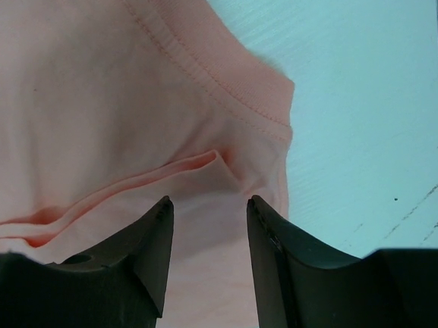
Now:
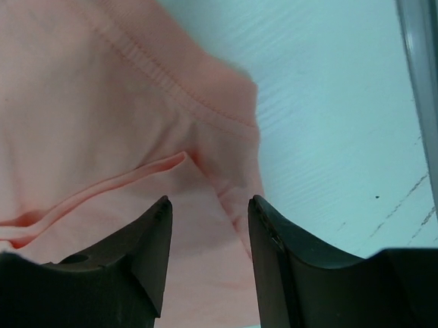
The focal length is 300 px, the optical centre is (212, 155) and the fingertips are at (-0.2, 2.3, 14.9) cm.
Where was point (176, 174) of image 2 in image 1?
[205, 173]
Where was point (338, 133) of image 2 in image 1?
[365, 135]
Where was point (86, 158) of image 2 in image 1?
[112, 154]
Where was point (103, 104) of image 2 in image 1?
[136, 98]
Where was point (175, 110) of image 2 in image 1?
[210, 107]
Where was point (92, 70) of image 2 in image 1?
[128, 62]
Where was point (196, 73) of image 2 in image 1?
[234, 68]
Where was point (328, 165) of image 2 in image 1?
[351, 167]
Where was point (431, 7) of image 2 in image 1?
out of view
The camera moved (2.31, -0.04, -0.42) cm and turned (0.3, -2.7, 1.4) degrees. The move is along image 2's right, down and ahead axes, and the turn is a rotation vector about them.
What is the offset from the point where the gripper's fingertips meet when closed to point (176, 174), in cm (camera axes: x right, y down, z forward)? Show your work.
In image 1: (205, 173)
Lens distortion: small
Corrected for the turn = (205, 173) rotated by (-0.3, 2.7, -1.4) degrees = (220, 175)
Shift in x = 220 - 176 = 44 px
Pixels from centre = 220 - 212 = 8 px
Depth = (focal length * move right - pixels from centre * move ahead) / shift = (300 * 2.31 - 8 * (-0.42)) / 44 = (693 - (-3.36)) / 44 = 696.36 / 44 = 15.8 cm
Right of the camera = (x - centre x) * depth / focal length = (176 - 212) * 15.8 / 300 = -1.9 cm
Down from the camera = (y - centre y) * depth / focal length = (174 - 155) * 15.8 / 300 = 1.0 cm
From the fingertips = (right, down, depth) - fingertips = (-1.9, 1.0, 15.8) - (-0.2, 2.3, 14.9) = (-1.7, -1.3, 0.9) cm
If I closed now, would that point be between the fingertips? no
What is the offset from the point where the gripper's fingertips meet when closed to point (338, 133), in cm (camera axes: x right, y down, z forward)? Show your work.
In image 1: (365, 135)
Lens distortion: small
Corrected for the turn = (365, 135) rotated by (-0.3, 2.7, -1.4) degrees = (383, 132)
Shift in x = 383 - 338 = 45 px
Pixels from centre = 383 - 212 = 171 px
Depth = (focal length * move right - pixels from centre * move ahead) / shift = (300 * 2.31 - 171 * (-0.42)) / 45 = (693 - (-71.82)) / 45 = 764.82 / 45 = 17.0 cm
Right of the camera = (x - centre x) * depth / focal length = (338 - 212) * 17.0 / 300 = 7.1 cm
Down from the camera = (y - centre y) * depth / focal length = (133 - 155) * 17.0 / 300 = -1.2 cm
From the fingertips = (right, down, depth) - fingertips = (7.1, -1.2, 17.0) - (-0.2, 2.3, 14.9) = (7.3, -3.5, 2.1) cm
If I closed now, would that point be between the fingertips? no
